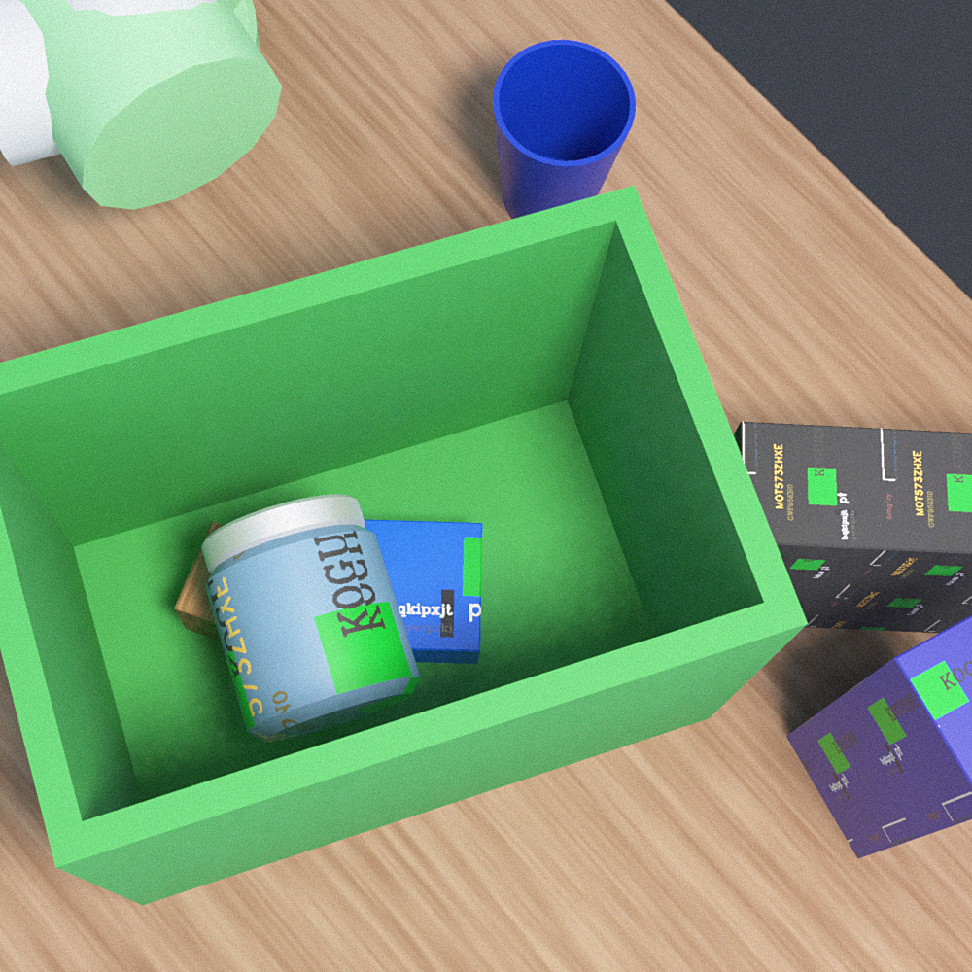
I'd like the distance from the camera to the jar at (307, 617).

74.3 centimetres

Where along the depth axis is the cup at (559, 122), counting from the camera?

92.9 centimetres

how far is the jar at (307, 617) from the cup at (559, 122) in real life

34.1 centimetres

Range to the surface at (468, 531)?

85.7 centimetres

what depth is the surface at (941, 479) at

75.0 centimetres

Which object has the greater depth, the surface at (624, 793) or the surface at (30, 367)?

The surface at (624, 793)

